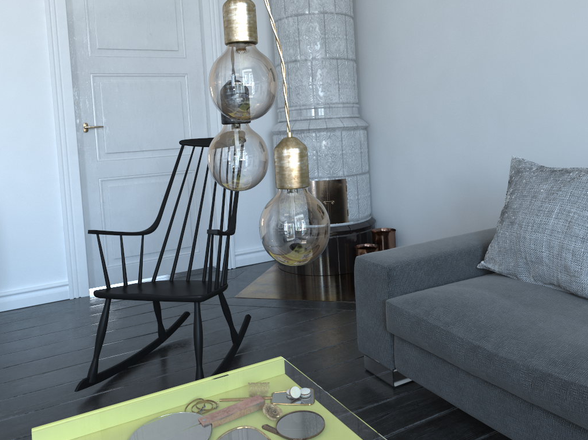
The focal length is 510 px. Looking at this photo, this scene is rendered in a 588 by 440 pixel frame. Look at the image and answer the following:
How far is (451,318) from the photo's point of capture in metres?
1.72

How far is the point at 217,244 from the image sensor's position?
3.90 m

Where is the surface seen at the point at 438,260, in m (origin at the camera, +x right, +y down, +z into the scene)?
(0.57, 0.16, 2.05)

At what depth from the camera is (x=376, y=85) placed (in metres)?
3.63

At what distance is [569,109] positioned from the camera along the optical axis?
2390mm

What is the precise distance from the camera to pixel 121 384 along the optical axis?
221 cm

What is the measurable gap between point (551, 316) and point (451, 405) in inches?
19.9

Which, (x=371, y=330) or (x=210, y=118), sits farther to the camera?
(x=210, y=118)

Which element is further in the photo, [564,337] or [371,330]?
[371,330]

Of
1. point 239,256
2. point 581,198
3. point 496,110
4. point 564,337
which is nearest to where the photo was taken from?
point 564,337

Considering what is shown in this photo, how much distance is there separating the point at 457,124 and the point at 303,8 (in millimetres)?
1320

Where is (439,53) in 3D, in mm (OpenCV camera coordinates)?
(903, -1029, 3049)

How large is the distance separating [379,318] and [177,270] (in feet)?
7.10

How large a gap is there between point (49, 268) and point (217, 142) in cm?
319

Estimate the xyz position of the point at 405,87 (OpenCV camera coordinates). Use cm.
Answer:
(75, -89, 337)

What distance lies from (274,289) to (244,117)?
2.88 meters

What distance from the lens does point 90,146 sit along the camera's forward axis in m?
3.43

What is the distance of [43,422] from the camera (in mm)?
1952

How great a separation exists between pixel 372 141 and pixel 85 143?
2.04m

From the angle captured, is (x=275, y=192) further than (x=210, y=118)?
Yes

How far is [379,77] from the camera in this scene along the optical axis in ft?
11.8

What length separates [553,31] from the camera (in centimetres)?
239

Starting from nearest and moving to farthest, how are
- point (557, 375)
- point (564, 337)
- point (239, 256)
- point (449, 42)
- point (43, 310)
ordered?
point (557, 375), point (564, 337), point (449, 42), point (43, 310), point (239, 256)
